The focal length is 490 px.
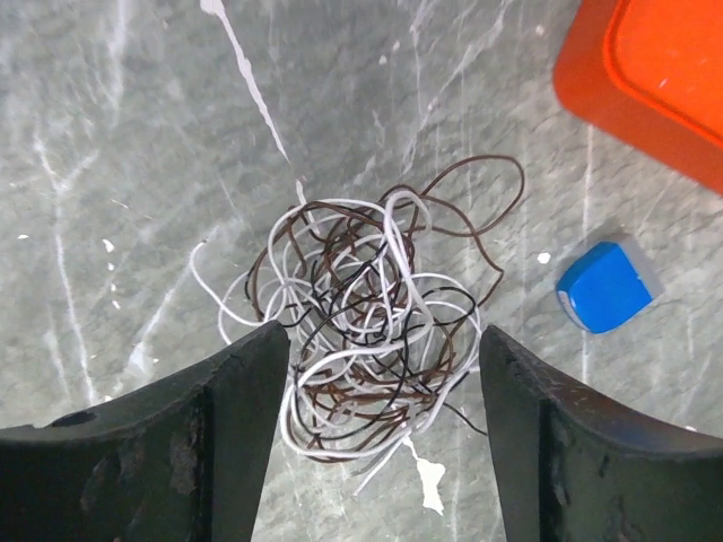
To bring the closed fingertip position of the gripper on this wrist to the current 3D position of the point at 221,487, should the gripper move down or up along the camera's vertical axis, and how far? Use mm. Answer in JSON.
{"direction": "down", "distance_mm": 24}

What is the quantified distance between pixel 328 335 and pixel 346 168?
0.303 feet

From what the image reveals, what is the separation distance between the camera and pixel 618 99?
236 mm

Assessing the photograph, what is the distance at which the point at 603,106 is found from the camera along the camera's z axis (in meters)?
0.250

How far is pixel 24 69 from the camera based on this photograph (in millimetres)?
249

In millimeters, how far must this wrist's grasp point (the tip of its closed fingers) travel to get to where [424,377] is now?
141

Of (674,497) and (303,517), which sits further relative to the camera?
(303,517)

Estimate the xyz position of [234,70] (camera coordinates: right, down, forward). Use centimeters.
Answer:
(-6.5, -10.4, 25.8)

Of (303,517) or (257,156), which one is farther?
(303,517)

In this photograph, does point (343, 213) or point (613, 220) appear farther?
point (613, 220)

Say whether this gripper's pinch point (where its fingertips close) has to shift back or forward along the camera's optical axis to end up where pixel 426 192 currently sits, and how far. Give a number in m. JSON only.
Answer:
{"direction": "forward", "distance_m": 0.125}

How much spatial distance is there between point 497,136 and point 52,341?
0.263 meters

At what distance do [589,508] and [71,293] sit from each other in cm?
26.7

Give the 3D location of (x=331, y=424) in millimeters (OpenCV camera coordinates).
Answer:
(-16, 85, 273)

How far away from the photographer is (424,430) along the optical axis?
0.284 m

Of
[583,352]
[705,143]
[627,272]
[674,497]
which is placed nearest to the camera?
[674,497]

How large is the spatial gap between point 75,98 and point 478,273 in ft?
0.751

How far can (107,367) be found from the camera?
10.46 inches

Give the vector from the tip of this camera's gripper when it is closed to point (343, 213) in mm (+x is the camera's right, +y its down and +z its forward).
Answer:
(-15, -49, 111)

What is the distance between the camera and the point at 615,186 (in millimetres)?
284

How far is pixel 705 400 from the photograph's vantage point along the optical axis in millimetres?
304

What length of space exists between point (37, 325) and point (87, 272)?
0.037m

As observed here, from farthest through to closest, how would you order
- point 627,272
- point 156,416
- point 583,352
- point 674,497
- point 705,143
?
point 583,352
point 627,272
point 705,143
point 156,416
point 674,497

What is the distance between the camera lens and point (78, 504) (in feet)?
0.189

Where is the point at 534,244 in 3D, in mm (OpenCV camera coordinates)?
(103, -16, 282)

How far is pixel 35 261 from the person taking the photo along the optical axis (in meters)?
0.258

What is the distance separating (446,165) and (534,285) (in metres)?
0.089
